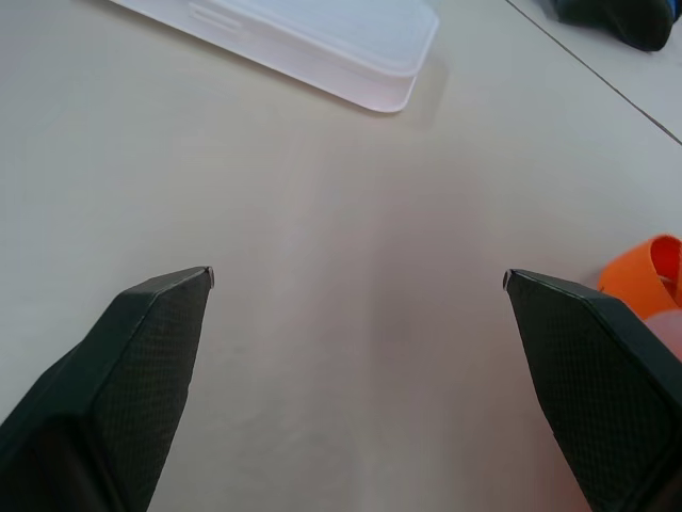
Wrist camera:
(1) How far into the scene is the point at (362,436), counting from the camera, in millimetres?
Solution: 120 millimetres
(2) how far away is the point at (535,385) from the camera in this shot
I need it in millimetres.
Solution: 86 millimetres
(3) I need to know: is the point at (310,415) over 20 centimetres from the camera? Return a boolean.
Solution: False
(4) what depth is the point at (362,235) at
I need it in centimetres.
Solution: 16.2 centimetres
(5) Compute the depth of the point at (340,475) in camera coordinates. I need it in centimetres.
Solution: 11.2 centimetres
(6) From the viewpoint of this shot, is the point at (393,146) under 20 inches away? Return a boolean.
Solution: True
